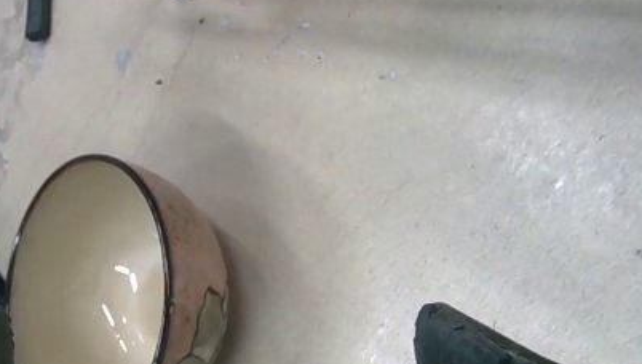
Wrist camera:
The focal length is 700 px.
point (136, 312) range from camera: 35.3 cm
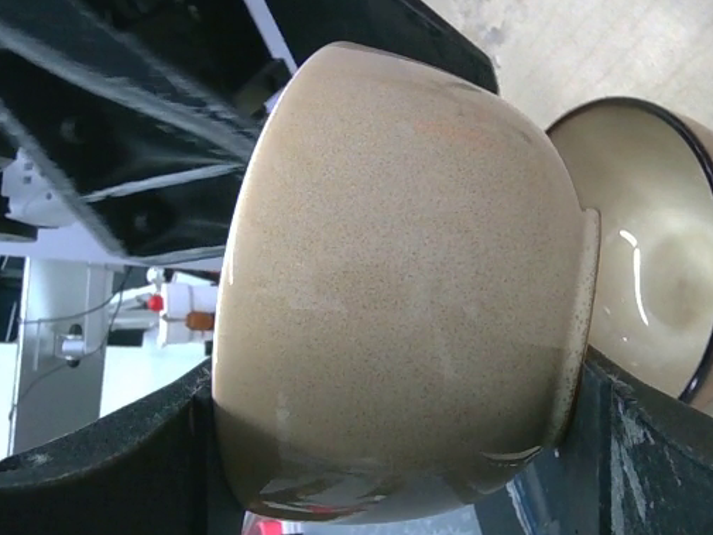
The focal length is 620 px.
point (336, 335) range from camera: 10.3 cm
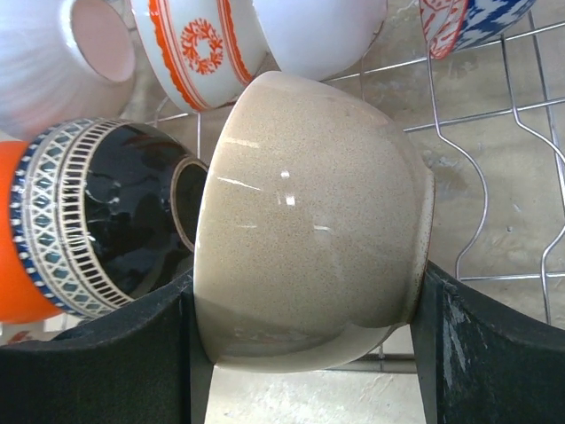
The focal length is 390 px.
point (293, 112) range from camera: 11.1 cm
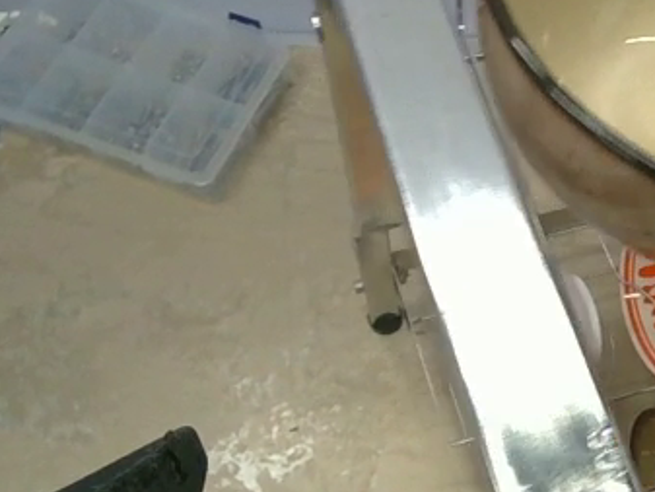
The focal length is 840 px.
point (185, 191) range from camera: 65.3 cm
